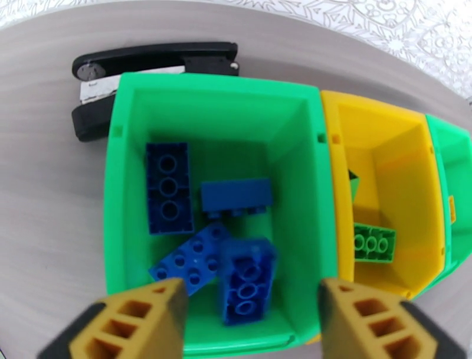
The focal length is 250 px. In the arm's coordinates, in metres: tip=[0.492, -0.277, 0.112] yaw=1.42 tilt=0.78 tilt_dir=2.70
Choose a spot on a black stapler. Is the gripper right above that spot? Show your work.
Black stapler: pixel (153, 65)
Where the gripper would land: (228, 275)
Error right in the image ≈ -0.063 m
Error up in the image ≈ 0.154 m
Image right, in the arm's axes = (cos(yaw), sin(yaw)) = (cos(1.42), sin(1.42)) = (0.150, 0.989)
Image up, in the arm's axes = (-sin(yaw), cos(yaw)) = (-0.989, 0.150)
Move = error right × image right + error up × image up = -0.063 × (0.150, 0.989) + 0.154 × (-0.989, 0.150) = (-0.162, -0.039) m
Target = tip + move = (0.492, -0.277) + (-0.162, -0.039) = (0.330, -0.316) m
Length of the move = √((-0.162)² + (-0.039)²) = 0.167 m
Lined up (within 0.02 m)? 0.167 ≥ 0.02, so no
